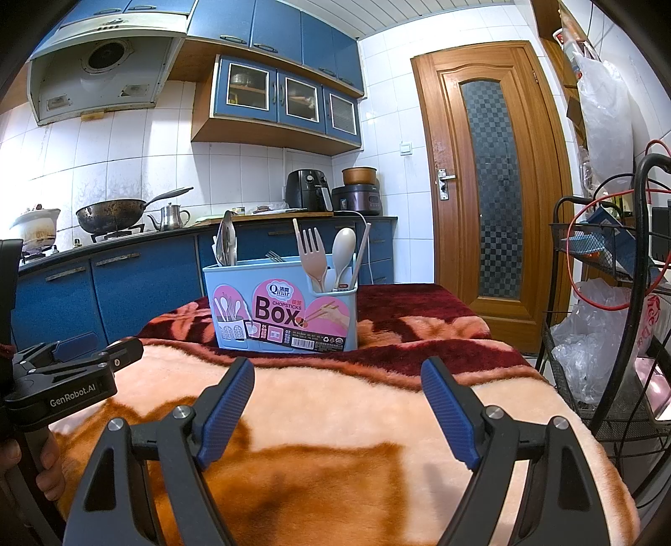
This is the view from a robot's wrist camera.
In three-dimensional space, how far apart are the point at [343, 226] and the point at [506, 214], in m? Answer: 0.889
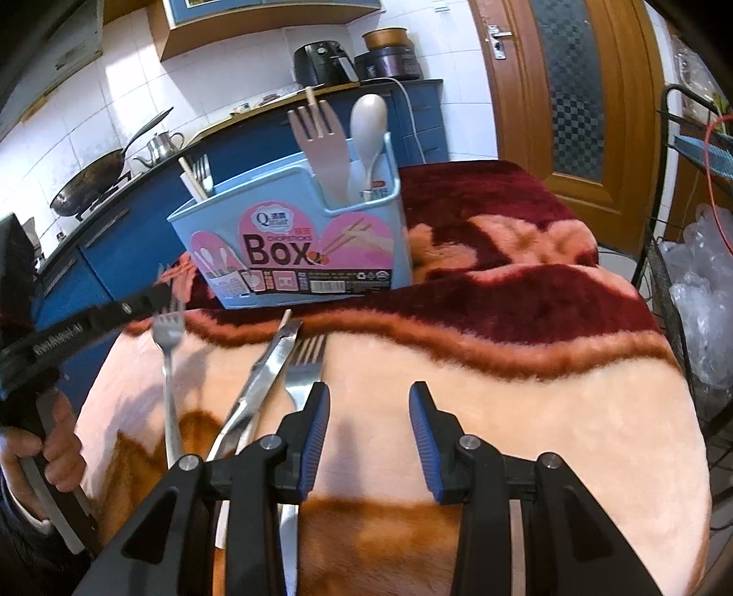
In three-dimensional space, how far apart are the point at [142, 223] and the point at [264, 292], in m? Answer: 0.612
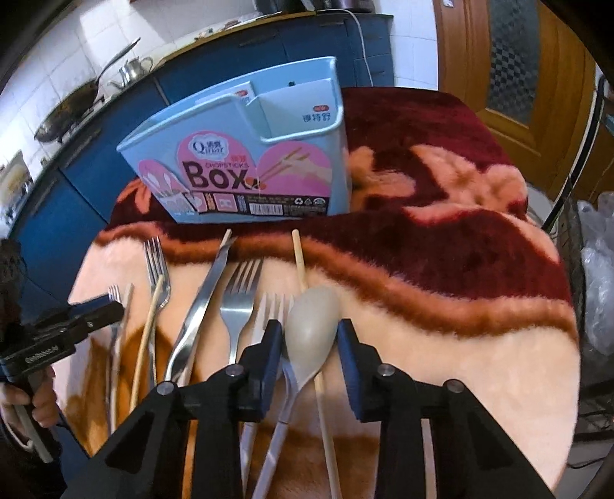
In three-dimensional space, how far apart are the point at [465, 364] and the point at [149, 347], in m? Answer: 0.214
